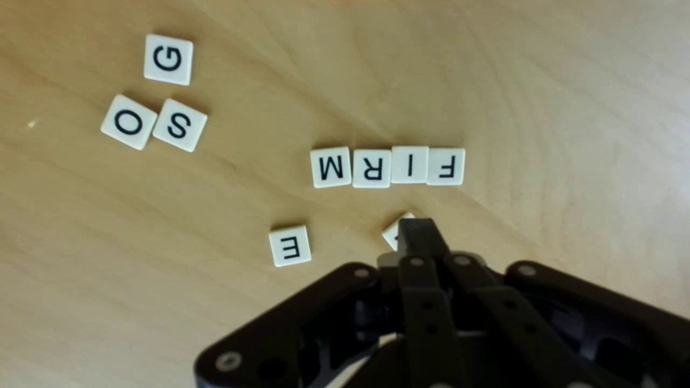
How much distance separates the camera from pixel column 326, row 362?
0.107 metres
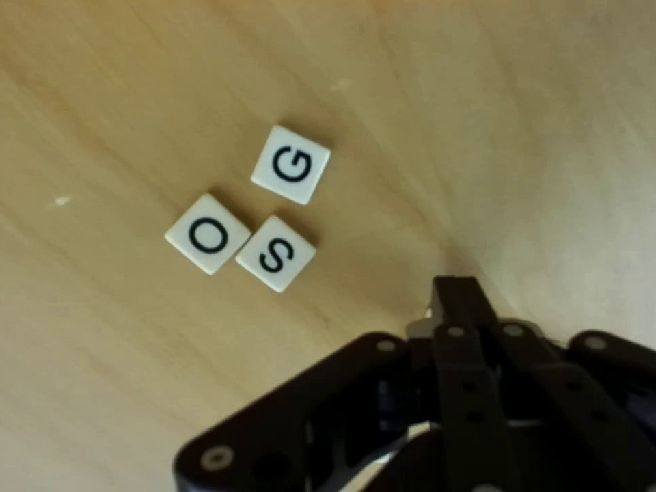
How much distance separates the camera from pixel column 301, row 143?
0.151 metres
